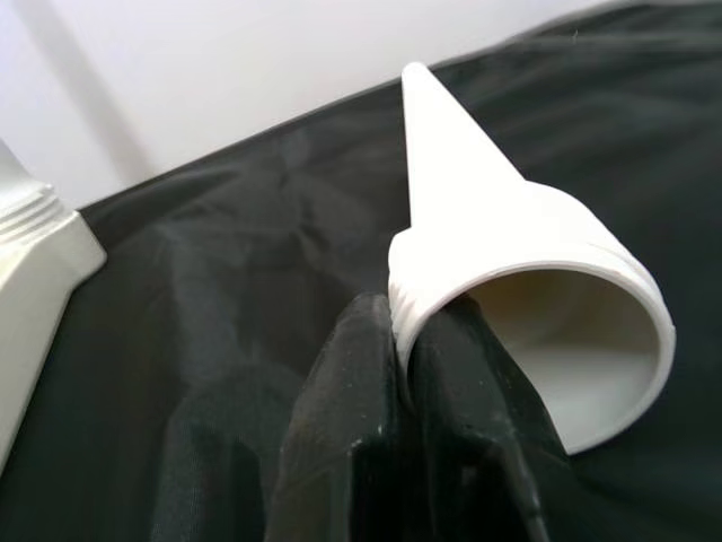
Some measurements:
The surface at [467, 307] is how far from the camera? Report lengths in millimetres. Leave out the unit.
73
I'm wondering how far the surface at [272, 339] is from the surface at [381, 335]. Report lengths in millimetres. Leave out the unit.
115
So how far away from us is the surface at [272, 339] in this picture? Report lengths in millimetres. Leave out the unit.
178
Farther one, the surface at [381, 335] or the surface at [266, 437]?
surface at [266, 437]
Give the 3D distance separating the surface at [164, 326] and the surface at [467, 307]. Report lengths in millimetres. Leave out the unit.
171
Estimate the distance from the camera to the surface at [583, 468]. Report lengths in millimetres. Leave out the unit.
94
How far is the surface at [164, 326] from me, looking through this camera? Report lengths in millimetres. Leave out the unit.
205
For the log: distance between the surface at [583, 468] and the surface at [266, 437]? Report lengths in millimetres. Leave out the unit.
89
